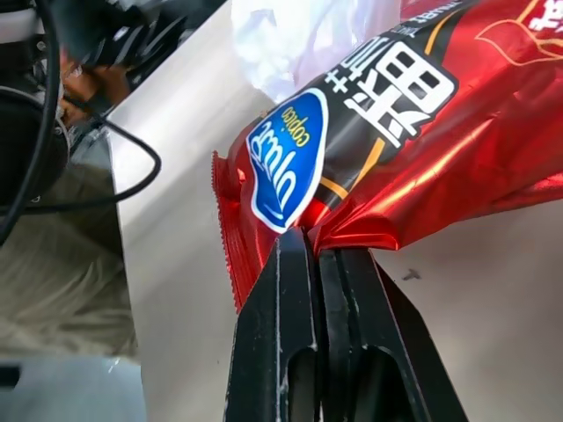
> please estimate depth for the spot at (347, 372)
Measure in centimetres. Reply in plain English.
The spot at (347, 372) has a depth from the camera of 5.9 cm.
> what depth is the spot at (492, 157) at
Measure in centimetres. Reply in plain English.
From where the picture was taken, the spot at (492, 157) is about 8.1 cm away.
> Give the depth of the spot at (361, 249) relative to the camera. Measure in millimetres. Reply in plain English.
From where the picture was taken, the spot at (361, 249) is about 80 mm away.
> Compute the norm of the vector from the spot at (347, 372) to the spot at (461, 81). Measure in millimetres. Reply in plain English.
The distance separating the spot at (347, 372) and the spot at (461, 81) is roughly 75 mm.
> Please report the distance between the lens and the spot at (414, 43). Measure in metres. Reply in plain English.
The camera sees the spot at (414, 43) at a depth of 0.100 m.
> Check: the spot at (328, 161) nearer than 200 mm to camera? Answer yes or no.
Yes
